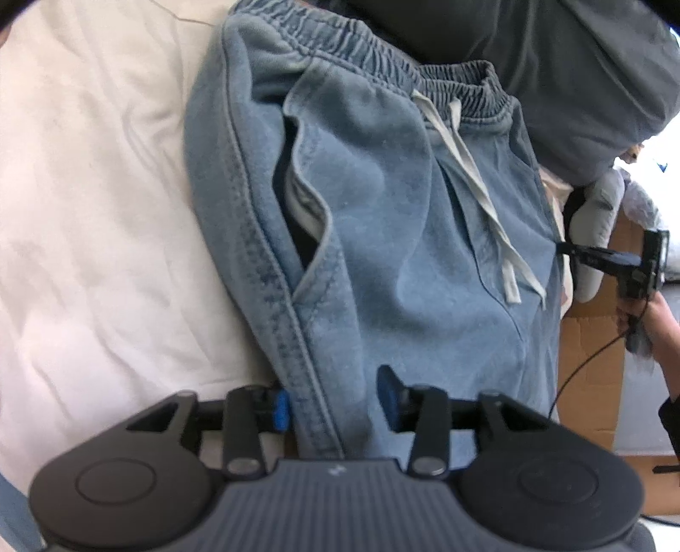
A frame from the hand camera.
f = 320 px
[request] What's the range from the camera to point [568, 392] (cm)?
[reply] ~65.9cm
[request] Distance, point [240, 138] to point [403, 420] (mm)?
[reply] ~117mm
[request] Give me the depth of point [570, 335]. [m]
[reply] ~0.677m
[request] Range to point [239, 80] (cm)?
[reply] ~10.1cm
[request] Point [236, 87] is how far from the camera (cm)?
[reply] ~10.1cm
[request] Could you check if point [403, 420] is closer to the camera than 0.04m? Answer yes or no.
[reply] no
